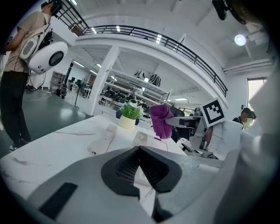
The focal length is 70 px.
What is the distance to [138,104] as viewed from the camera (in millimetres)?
2119

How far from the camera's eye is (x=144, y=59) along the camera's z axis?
6.039ft

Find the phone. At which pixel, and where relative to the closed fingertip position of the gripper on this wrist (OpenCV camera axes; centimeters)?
[148, 141], offset (3.3, 7.5, 16.6)

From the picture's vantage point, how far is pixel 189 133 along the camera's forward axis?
188mm

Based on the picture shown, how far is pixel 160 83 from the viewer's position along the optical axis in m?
1.875

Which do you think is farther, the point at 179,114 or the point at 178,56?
the point at 178,56

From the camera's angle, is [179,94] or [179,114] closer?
[179,114]

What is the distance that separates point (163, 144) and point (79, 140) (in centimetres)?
35.8

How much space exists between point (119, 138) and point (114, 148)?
79 millimetres

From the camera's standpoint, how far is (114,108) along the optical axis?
2751 mm

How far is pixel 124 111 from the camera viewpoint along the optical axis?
470 mm

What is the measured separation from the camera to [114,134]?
0.298 metres

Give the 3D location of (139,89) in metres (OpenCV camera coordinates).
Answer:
(0.003, -0.652, 1.845)

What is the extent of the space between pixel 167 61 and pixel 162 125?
7.015ft

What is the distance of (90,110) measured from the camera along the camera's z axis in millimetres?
1799

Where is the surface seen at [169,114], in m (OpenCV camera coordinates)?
(0.108, 0.008, 0.223)

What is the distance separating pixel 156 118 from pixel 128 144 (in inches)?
7.44

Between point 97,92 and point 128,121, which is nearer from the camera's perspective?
point 128,121

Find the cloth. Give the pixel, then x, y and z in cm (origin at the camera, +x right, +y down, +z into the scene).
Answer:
(161, 121), at (8.2, 3.3, 23.4)
